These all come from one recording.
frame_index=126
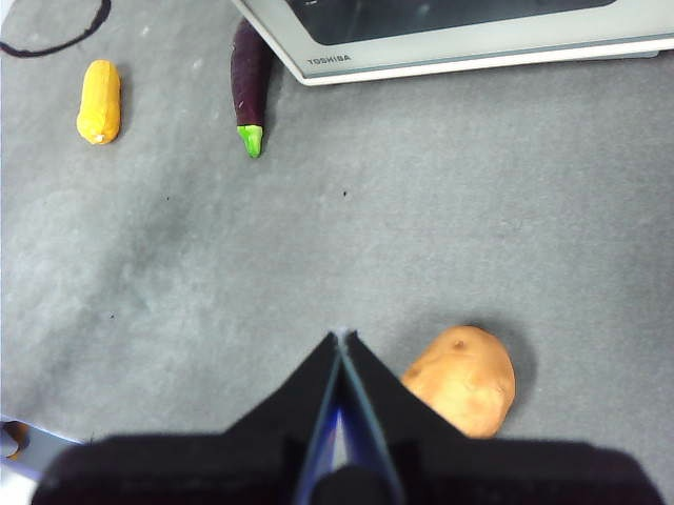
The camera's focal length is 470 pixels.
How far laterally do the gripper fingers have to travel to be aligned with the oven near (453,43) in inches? 3.2 inches right.
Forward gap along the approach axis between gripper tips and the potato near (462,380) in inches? 4.5 inches.
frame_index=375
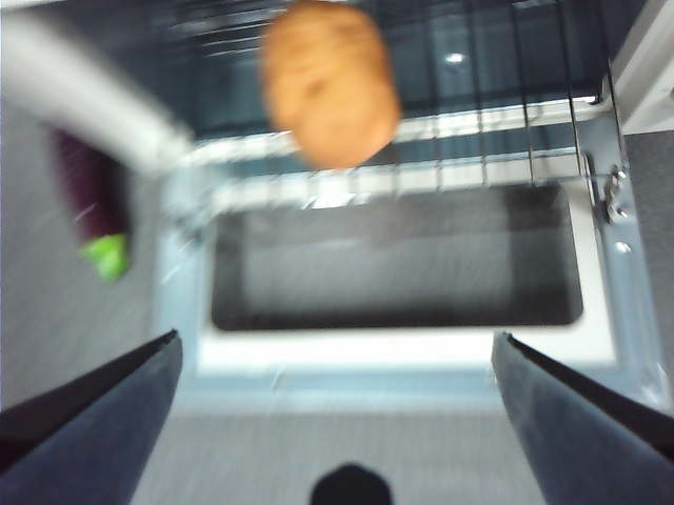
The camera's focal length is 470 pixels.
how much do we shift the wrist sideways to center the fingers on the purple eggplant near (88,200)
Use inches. 7.1 inches left.
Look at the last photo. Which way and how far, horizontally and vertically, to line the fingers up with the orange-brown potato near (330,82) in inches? 0.2 inches left and 2.6 inches up.
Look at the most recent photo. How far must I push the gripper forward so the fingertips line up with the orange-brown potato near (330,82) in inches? 4.2 inches.
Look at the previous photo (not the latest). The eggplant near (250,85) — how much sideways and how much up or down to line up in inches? 3.6 inches left and 2.2 inches up.
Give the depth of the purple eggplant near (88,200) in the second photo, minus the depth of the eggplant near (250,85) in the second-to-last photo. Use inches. -5.1 inches.
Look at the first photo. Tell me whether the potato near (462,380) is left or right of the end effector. Right.
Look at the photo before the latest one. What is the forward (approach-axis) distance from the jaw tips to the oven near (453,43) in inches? 10.7 inches.
